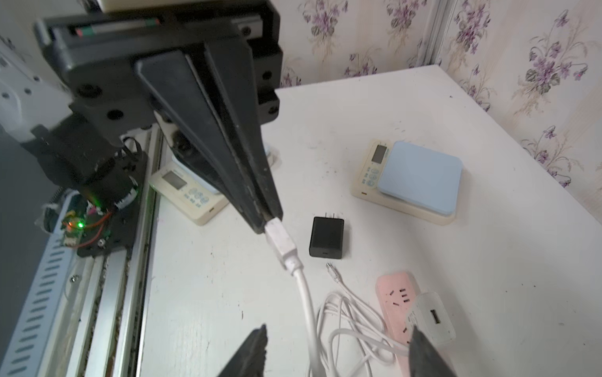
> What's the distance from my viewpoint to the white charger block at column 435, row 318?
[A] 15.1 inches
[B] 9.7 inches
[B]
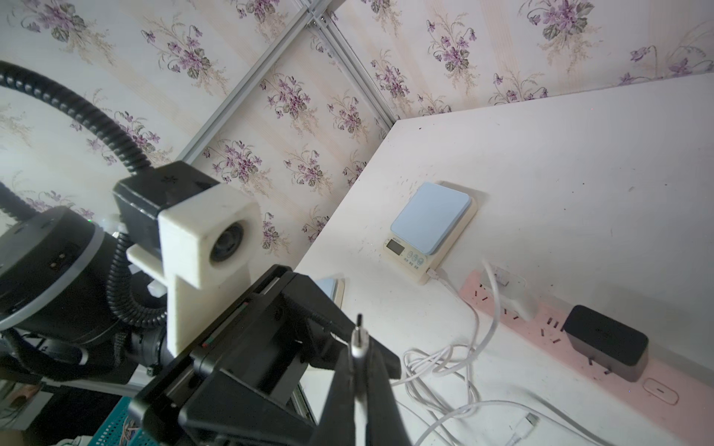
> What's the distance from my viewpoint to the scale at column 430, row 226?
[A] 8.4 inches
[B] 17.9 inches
[B]
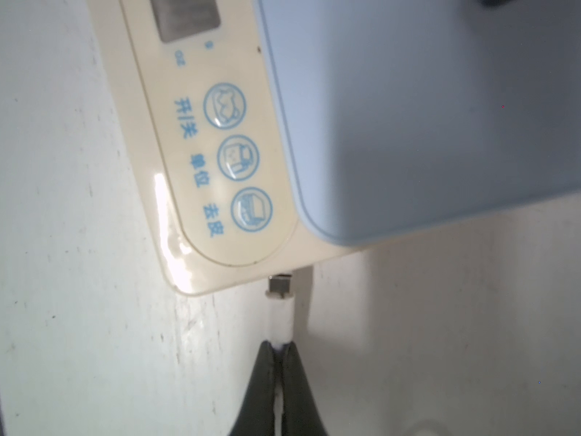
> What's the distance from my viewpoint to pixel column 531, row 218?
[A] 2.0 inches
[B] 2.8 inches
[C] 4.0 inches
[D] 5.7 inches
[C]
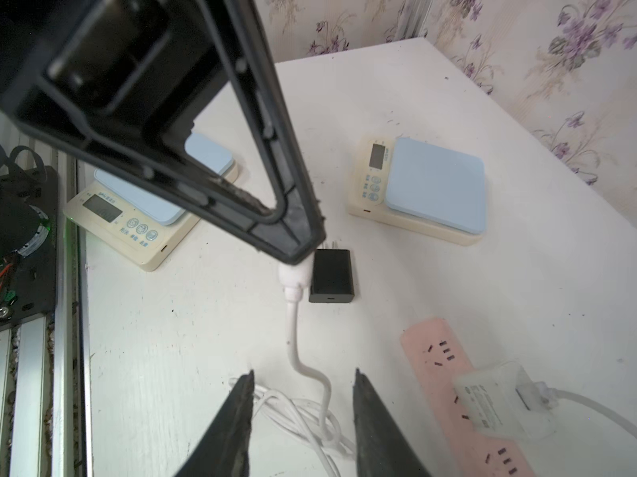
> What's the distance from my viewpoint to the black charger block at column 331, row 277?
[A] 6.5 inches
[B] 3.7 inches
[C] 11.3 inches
[C]
